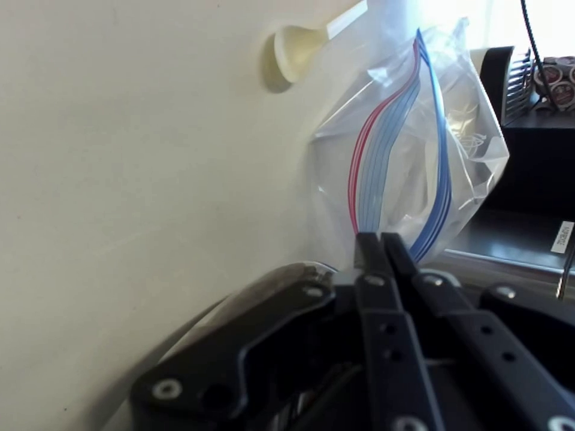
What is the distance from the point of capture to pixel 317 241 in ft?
1.190

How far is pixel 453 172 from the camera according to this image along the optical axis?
1.097ft

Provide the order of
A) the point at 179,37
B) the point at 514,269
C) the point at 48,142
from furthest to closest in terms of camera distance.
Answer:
1. the point at 514,269
2. the point at 179,37
3. the point at 48,142

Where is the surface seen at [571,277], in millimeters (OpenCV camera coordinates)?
(262, 57, 401)

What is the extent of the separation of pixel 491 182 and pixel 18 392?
33.4 cm

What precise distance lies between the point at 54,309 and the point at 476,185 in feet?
0.978

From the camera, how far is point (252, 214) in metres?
0.295

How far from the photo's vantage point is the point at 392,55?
0.403m

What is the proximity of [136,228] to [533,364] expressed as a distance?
0.624ft

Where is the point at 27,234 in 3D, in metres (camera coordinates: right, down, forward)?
(-0.108, 0.008, 0.186)

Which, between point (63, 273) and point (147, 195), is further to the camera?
point (147, 195)

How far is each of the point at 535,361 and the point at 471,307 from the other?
0.071 ft

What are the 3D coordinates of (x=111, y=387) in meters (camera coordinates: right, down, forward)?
(-0.090, 0.088, 0.227)

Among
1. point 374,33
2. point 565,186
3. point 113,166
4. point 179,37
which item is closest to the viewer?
point 113,166

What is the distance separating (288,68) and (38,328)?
0.207 metres

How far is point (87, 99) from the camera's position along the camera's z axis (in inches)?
7.82

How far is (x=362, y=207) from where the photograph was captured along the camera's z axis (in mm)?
314

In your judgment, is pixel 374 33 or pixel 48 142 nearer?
pixel 48 142

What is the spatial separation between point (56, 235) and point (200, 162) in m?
0.088

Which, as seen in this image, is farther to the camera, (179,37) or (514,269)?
(514,269)

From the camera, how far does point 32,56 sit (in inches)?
7.04

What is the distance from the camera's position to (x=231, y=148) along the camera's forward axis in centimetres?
27.2

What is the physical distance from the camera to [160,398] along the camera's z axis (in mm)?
83
